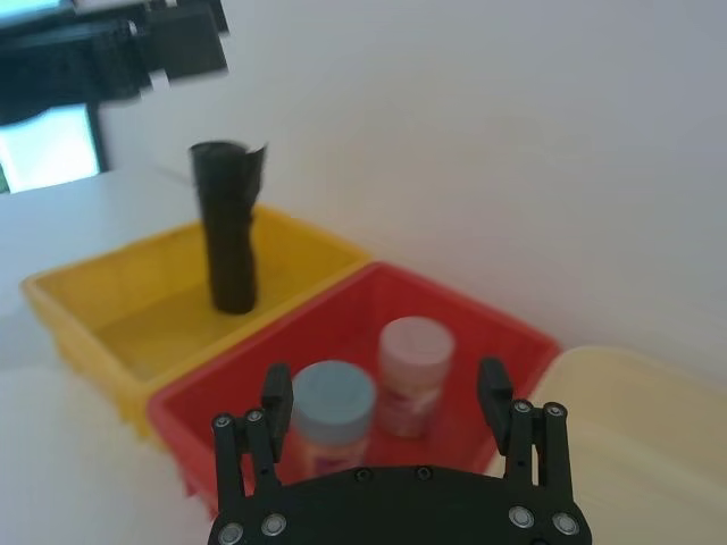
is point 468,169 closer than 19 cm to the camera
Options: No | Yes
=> No
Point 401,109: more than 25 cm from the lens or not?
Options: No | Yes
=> Yes
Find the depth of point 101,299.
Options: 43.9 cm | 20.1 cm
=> 43.9 cm
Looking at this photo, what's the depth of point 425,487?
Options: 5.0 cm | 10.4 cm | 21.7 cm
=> 10.4 cm
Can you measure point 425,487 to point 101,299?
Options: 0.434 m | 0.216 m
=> 0.434 m
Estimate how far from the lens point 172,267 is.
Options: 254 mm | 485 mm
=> 485 mm
